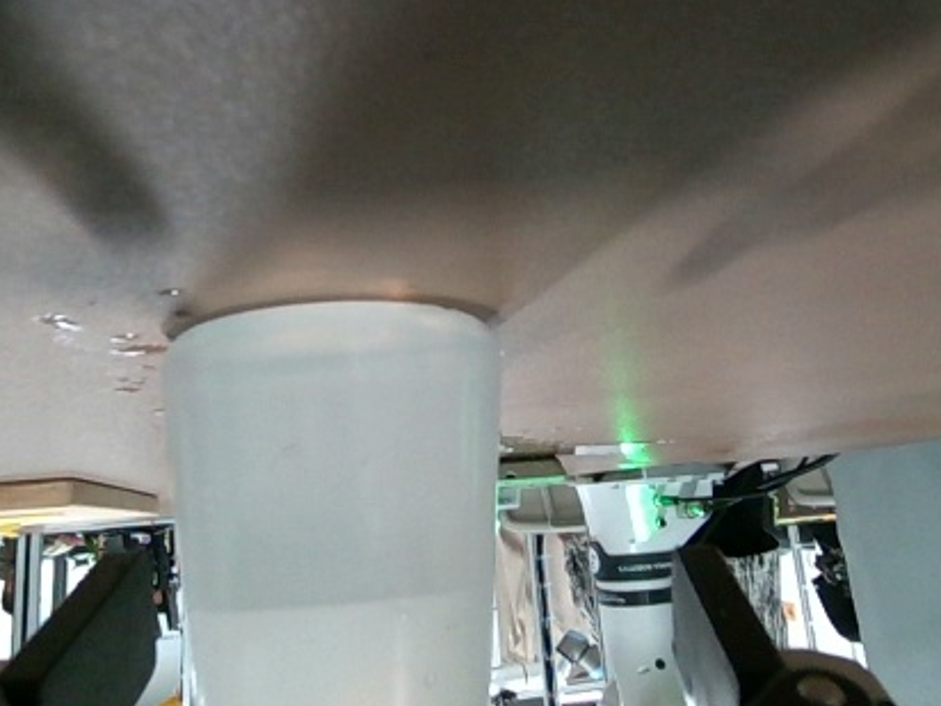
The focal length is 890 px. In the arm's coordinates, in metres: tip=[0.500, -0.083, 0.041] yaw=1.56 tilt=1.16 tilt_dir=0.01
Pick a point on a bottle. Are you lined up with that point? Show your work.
Bottle: at (334, 531)
Spot straight below the gripper: (415, 558)
Gap right in the image ≈ -0.014 m
Gap up in the image ≈ 0.005 m
Image right, in the arm's axes = (cos(yaw), sin(yaw)) = (cos(1.56), sin(1.56)) = (0.011, 1.000)
Image up, in the arm's axes = (-sin(yaw), cos(yaw)) = (-1.000, 0.011)
Move = gap right * image right + gap up * image up = -0.014 * (0.011, 1.000) + 0.005 * (-1.000, 0.011) = (-0.005, -0.014) m
Target = tip + move = (0.500, -0.083) + (-0.005, -0.014) = (0.495, -0.097) m
Distance to move = sqrt((-0.005)^2 + (-0.014)^2) = 0.015 m
Lined up (within 0.02 m)? 0.015 < 0.02, so yes
